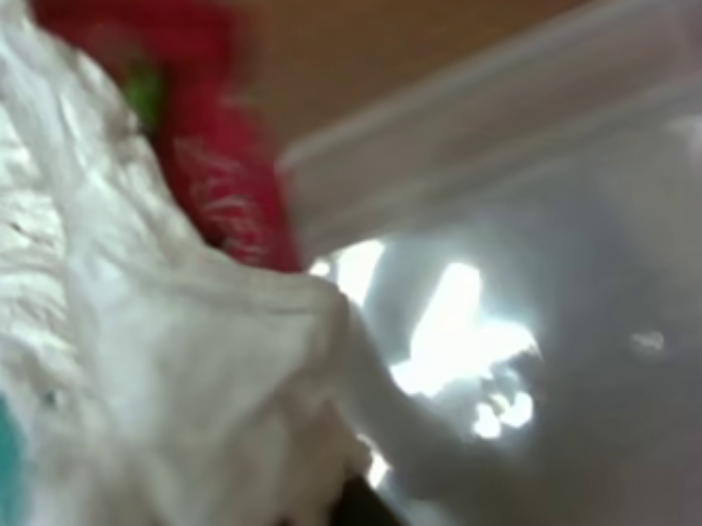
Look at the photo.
Could you check if pixel (499, 313) is closer to the camera than 40 centimeters? Answer in JSON. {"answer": true}
Could you estimate how far pixel (581, 447) is from the camera, in cm? Answer in JSON. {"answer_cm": 27.9}
Camera-to-pixel (482, 302) range, in cm? Answer in JSON. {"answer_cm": 29.3}
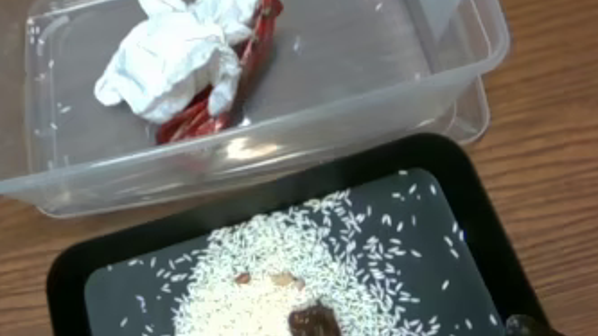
Could you check if pixel (299, 266) is closer to the camera than 100 centimeters? Answer in JSON. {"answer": true}
Could you estimate how far pixel (361, 78) is from the camera, in cm? Answer in JSON. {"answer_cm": 42.9}
Camera-to-pixel (426, 185) range, in cm? Answer in JSON. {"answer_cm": 40.5}
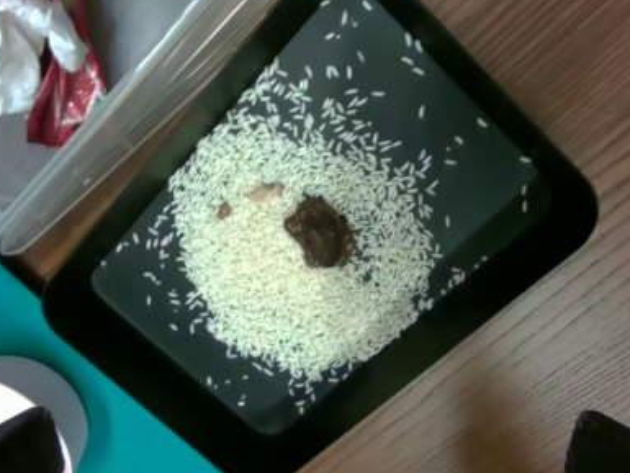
Could you check if pixel (568, 280) is closer to the camera than 16 centimeters? Answer in JSON. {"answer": false}
Could you estimate how far pixel (171, 81) is from the camera, in cm? Answer in JSON. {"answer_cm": 29.3}
Camera-to-pixel (495, 58) range, in cm? Answer in JSON. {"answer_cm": 27.9}
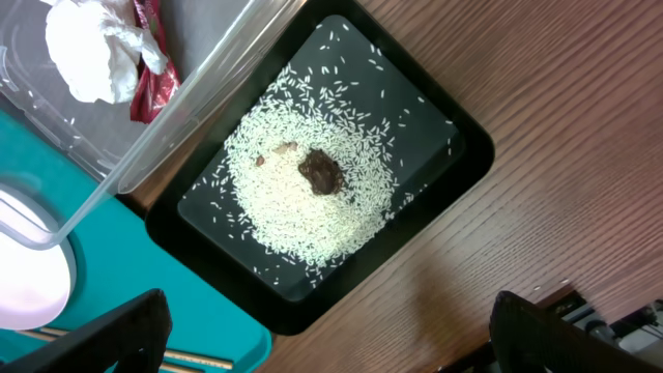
Could you check if pixel (499, 252) is closer to the camera than 72 centimeters? Answer in JSON. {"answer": true}
Could you estimate how far pixel (588, 349) is from the camera, in cm? Answer in JSON. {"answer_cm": 6.2}
Camera-to-pixel (498, 86) range, in cm? Answer in JSON. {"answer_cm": 28.0}
